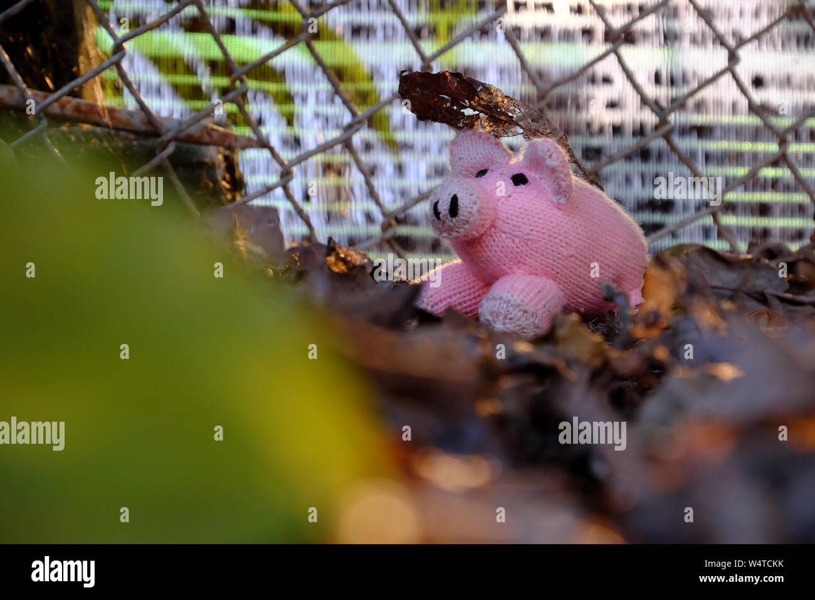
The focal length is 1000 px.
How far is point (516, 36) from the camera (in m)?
0.856
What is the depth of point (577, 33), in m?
0.861
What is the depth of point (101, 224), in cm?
29.6
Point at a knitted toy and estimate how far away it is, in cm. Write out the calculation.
Position in the image: (528, 238)
Edge pixels: (431, 198), (641, 285)
Size in pixels = sqrt((641 - 431)^2 + (285 - 198)^2) = 227 px
Physical size ≈ 14.0 cm
Depth = focal length * physical size / size in pixels = 1000 * 14.0 / 227 = 61.7 cm
